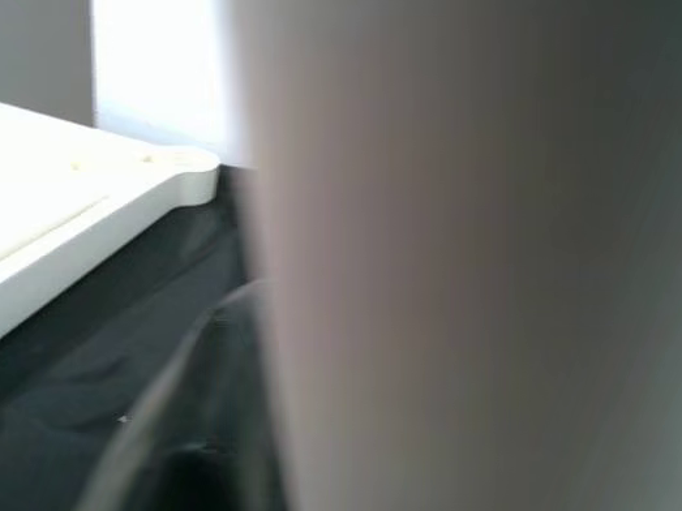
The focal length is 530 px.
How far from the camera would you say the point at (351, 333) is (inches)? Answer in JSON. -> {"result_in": 2.8}
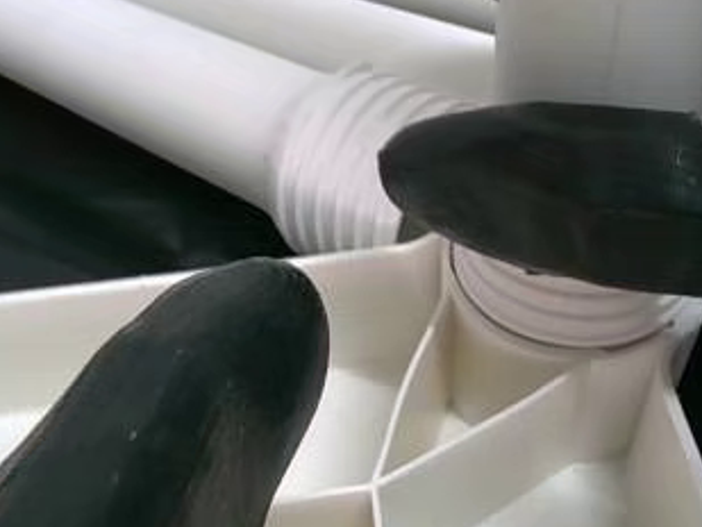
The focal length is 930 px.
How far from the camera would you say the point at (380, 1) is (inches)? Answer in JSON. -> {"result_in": 11.6}
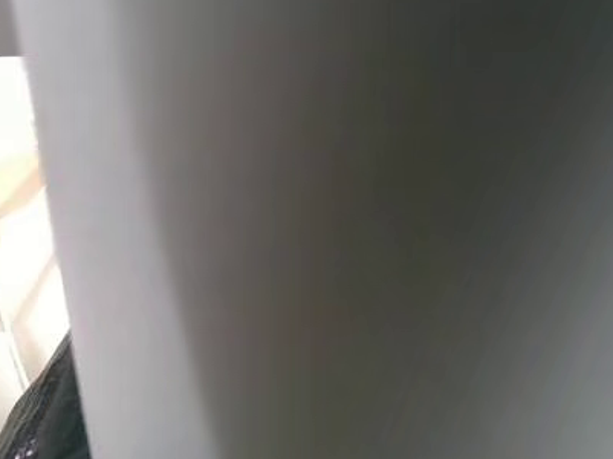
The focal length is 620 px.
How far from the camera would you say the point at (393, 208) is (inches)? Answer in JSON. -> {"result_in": 2.0}
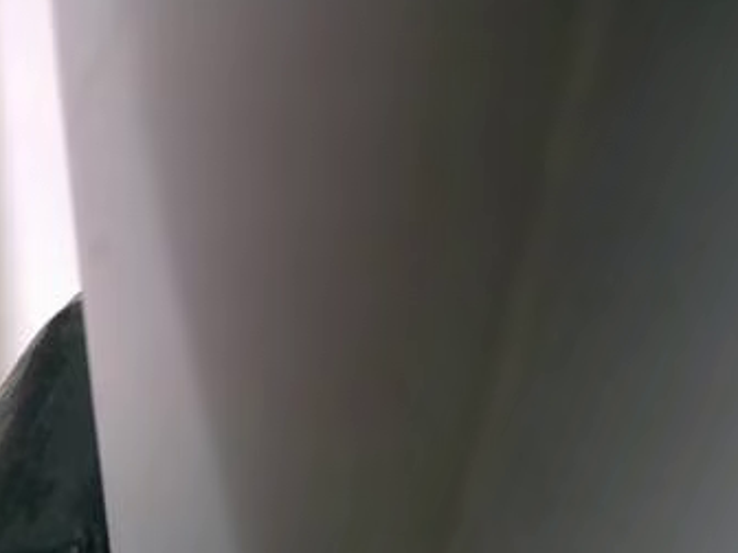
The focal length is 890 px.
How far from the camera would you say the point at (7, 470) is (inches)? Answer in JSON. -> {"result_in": 2.4}
